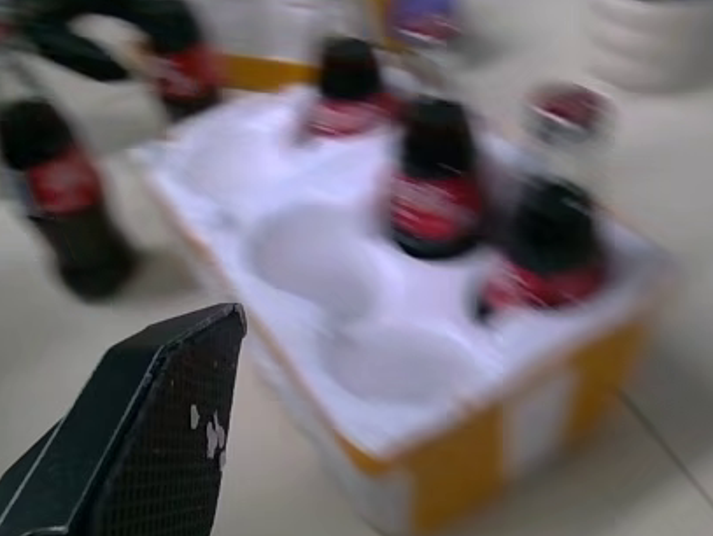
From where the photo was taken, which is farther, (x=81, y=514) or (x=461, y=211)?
(x=461, y=211)

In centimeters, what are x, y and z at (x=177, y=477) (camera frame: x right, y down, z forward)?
(-1.9, 2.2, 7.4)

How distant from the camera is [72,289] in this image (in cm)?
46.1

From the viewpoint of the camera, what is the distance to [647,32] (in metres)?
0.575

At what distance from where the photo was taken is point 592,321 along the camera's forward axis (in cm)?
28.0

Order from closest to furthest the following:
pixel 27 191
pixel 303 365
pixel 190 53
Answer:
1. pixel 303 365
2. pixel 27 191
3. pixel 190 53

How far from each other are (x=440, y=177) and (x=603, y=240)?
3.16 inches

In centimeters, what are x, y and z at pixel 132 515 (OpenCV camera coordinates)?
(-2.1, 2.3, 6.4)

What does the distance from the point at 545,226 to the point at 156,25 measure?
330 mm

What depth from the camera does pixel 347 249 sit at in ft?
1.211

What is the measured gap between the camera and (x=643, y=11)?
56.6 centimetres

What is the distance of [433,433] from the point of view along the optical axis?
25.4 centimetres

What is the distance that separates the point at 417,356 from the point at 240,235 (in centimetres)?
10.4

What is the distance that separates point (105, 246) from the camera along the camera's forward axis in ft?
1.458

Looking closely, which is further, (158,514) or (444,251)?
(444,251)

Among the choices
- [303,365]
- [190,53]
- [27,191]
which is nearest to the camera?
[303,365]

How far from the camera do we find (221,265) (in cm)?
32.6

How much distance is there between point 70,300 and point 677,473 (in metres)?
0.390

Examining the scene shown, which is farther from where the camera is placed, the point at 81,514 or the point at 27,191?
the point at 27,191

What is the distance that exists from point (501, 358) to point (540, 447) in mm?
76

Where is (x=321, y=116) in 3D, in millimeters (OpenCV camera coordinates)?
(-20, -88, 406)

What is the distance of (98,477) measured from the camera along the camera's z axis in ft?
0.199

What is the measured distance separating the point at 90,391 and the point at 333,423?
19.5 centimetres
